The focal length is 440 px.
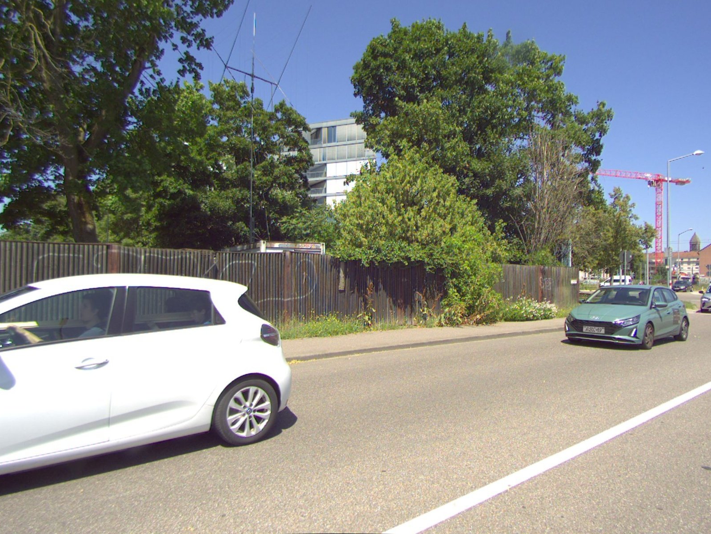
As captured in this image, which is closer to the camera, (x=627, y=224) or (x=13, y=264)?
(x=13, y=264)

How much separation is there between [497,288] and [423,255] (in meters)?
4.67

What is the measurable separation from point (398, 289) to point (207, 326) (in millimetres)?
10079

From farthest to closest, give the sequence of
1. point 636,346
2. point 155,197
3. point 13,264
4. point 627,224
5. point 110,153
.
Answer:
1. point 627,224
2. point 155,197
3. point 110,153
4. point 636,346
5. point 13,264

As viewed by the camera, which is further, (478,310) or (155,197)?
(155,197)

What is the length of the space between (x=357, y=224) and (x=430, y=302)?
548cm

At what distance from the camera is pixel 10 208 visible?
17.6 m

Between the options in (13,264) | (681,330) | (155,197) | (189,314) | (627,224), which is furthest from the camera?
(627,224)

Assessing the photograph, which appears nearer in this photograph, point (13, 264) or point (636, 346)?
point (13, 264)

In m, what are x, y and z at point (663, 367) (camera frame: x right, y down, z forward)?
(5.24, 1.64, 7.61)

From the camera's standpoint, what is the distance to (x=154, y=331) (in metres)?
4.62

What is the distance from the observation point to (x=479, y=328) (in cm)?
1250

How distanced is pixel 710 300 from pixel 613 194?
52.9 feet

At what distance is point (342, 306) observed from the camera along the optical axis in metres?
12.1

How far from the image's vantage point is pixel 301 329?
14.4ft

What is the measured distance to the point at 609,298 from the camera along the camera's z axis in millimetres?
11584

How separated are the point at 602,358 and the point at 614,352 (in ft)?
3.08

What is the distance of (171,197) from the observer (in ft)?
88.6

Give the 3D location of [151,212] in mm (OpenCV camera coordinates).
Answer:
(-12531, -3221, 26529)

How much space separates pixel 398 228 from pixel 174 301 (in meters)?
13.0

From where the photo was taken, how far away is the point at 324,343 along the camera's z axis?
9353 mm

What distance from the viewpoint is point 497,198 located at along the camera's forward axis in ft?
83.7

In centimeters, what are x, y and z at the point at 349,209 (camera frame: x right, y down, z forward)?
(-24, -218, 1749)
